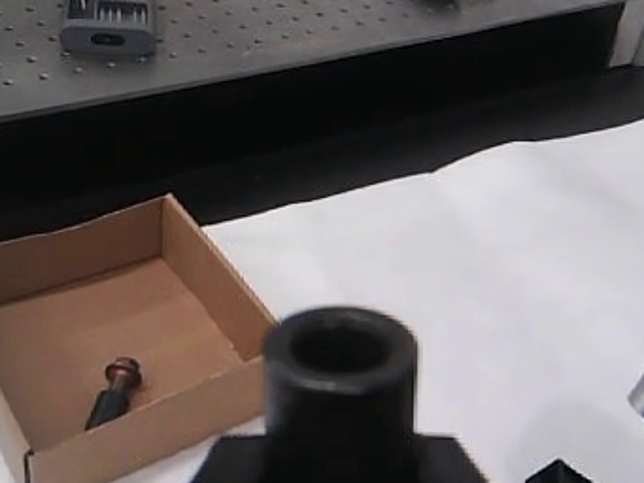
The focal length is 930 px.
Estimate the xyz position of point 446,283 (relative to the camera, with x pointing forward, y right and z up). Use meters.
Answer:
(0.627, 0.084, -0.029)

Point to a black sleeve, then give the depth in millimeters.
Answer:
(344,465), 103 millimeters

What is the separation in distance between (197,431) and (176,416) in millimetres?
23

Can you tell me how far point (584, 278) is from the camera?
648 millimetres

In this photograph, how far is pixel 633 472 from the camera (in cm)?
52.3

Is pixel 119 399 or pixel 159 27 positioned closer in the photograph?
pixel 119 399

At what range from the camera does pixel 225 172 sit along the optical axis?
0.709 meters

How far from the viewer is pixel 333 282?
0.614 meters

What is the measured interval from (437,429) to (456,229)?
0.612ft

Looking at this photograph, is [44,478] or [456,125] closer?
[44,478]

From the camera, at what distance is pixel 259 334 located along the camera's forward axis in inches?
20.78

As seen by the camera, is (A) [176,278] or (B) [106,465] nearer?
(B) [106,465]

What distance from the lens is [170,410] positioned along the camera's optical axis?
0.472m

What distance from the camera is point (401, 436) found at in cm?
10.6

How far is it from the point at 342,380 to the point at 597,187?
2.210 feet

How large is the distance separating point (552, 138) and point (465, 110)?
7.9cm

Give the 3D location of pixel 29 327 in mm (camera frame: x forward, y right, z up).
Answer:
(551, -172, -51)

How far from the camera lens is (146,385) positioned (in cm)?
52.9
